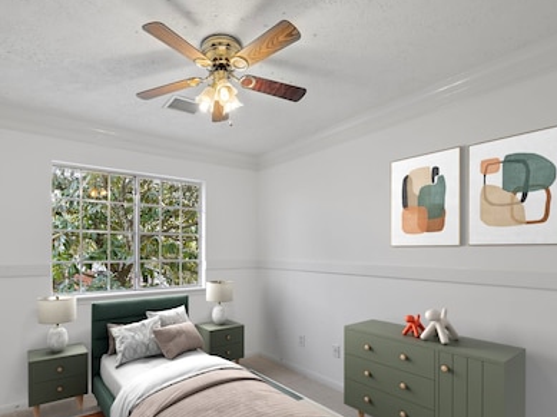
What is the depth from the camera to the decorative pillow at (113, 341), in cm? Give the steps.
Opposite edges: (114, 323), (113, 354)
Actual size across the view ~ 29.7 cm
Size in pixels = sqrt((114 - 113)**2 + (354 - 323)**2) = 31 px
Focal length ~ 330 px
Depth = focal length * actual size / size in pixels = 330 * 29.7 / 31 = 316.2 cm
